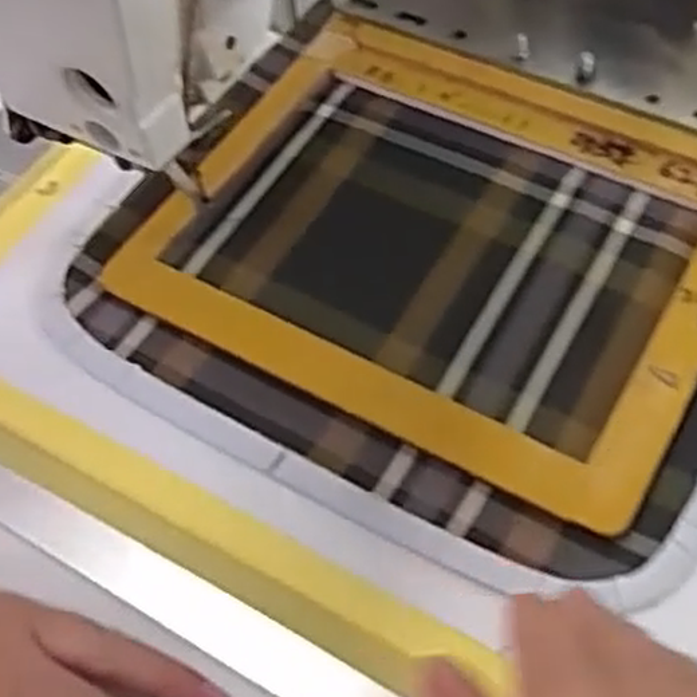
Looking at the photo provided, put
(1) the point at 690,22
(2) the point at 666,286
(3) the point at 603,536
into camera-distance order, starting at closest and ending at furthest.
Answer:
(3) the point at 603,536 < (2) the point at 666,286 < (1) the point at 690,22

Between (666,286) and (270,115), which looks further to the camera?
(270,115)

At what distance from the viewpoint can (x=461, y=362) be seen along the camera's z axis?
34.7 cm

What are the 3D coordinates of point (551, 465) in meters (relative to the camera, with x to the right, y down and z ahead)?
(0.066, 0.037, 0.318)

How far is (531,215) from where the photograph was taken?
0.378m

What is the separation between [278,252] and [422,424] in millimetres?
94

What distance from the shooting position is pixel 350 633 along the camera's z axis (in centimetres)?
30.5

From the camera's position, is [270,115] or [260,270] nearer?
[260,270]

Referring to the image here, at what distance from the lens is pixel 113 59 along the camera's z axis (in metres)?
0.265

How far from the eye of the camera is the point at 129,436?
0.352 meters

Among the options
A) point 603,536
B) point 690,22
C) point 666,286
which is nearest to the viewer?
point 603,536

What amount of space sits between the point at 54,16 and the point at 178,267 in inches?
5.43

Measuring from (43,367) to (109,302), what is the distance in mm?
33

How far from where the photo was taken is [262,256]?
14.98 inches

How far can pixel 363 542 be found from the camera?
31.8cm

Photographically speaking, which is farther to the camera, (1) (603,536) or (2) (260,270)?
(2) (260,270)

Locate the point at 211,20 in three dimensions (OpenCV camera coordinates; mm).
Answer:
(-40, -97, 287)

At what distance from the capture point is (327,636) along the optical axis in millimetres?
308

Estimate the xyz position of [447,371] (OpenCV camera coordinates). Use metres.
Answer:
(0.035, 0.008, 0.346)

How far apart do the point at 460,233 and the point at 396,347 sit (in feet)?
0.186

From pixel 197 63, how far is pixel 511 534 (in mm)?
176

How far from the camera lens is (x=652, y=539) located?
0.304 meters

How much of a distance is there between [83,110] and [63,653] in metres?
0.155
